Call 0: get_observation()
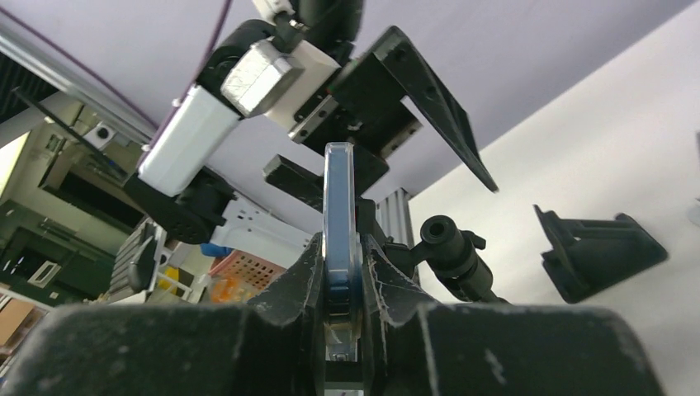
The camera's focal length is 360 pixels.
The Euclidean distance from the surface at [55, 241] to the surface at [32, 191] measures 29.2 inches.
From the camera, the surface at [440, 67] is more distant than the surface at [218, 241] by 6.5 inches.
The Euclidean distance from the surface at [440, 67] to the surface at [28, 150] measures 240.8 inches.
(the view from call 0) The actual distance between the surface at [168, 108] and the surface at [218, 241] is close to 15.8 inches.
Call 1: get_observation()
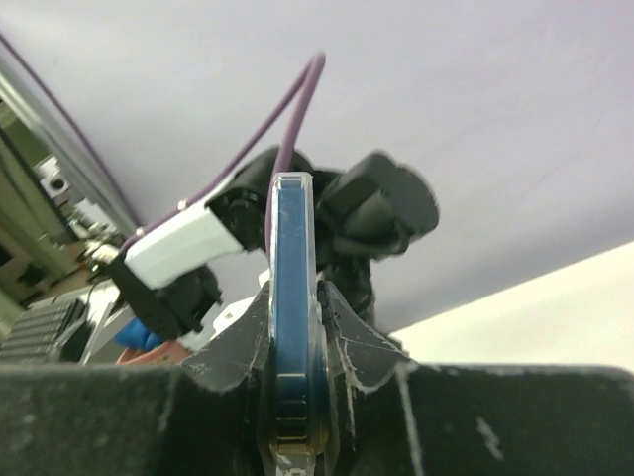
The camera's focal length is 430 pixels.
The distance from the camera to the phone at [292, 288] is 3.9 inches.
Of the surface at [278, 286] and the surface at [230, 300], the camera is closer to the surface at [278, 286].
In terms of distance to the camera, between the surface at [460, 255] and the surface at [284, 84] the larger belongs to the surface at [460, 255].
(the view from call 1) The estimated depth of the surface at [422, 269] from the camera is 33.1 inches.
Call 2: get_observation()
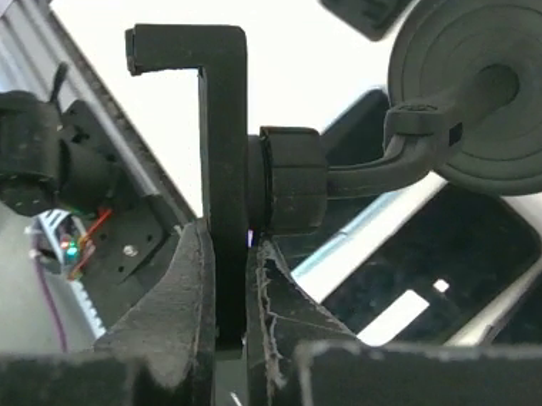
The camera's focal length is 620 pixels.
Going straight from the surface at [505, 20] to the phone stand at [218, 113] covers 8.1 inches.
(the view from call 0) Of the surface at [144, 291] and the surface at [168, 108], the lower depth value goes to the surface at [144, 291].
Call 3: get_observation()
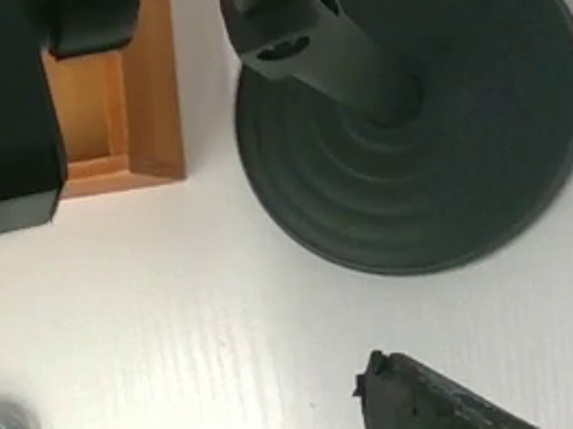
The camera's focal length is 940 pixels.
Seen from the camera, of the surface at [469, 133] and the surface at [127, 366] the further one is the surface at [127, 366].
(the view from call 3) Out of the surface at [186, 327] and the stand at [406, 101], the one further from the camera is the surface at [186, 327].
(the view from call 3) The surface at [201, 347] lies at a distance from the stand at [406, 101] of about 4.6 inches.
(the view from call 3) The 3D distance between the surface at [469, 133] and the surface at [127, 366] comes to 5.9 inches.
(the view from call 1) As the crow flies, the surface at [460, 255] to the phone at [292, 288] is 30.3 inches.
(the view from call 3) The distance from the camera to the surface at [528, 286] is 12.5 inches.
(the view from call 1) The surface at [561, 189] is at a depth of 28.9 inches.
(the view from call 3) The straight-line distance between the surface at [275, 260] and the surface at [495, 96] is 3.6 inches.
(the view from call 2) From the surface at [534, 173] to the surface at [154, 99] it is 15.0 inches.
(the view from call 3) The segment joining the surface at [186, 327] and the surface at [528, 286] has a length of 4.6 inches.
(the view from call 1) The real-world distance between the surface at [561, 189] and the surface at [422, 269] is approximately 10.8 inches.
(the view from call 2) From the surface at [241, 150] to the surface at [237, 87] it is 0.5 inches.
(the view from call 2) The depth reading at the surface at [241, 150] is 4.9 inches.
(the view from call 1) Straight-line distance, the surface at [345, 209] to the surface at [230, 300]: 26.0 inches.
